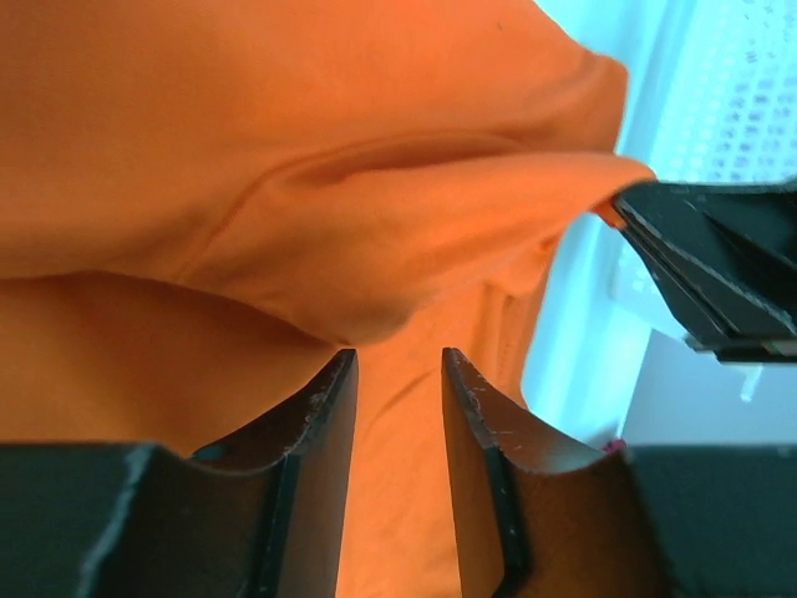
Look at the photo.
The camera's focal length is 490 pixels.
Relative to the hand, does the orange shirt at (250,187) fall on the left or right?

left

Need depth of the orange shirt from the camera. Give it in inches. Just the number.

4.5

